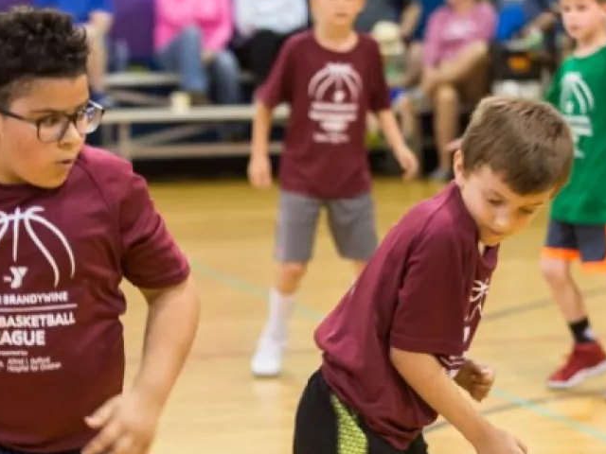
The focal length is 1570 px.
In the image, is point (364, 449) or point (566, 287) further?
point (566, 287)

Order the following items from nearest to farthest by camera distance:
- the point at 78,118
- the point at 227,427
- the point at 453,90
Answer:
the point at 78,118
the point at 227,427
the point at 453,90

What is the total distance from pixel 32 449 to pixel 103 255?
412 mm

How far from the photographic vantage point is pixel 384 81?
262 inches

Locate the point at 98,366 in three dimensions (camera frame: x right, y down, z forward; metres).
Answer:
(-0.41, 0.28, 3.14)

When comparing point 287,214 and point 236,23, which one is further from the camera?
point 236,23

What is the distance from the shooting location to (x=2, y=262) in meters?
3.03

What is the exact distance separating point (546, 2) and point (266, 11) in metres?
2.48

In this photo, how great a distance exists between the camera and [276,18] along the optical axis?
43.0 feet

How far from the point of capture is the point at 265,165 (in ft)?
21.4

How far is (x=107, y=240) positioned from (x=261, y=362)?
337cm

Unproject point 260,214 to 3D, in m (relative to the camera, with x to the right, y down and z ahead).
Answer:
(-0.30, -0.09, 11.31)

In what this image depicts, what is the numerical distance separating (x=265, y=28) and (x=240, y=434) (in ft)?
26.0

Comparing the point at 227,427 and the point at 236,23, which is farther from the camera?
the point at 236,23

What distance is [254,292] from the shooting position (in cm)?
831

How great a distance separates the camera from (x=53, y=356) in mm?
3075

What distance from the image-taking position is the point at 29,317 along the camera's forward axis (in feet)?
9.99

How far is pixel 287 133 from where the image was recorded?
6687 millimetres

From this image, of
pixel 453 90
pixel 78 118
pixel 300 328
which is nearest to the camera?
pixel 78 118

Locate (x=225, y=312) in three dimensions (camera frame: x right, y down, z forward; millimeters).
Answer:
(-381, 424, 7771)

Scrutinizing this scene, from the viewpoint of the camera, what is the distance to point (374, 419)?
3.34 metres

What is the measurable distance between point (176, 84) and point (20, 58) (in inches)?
421

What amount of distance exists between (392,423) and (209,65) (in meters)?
10.1
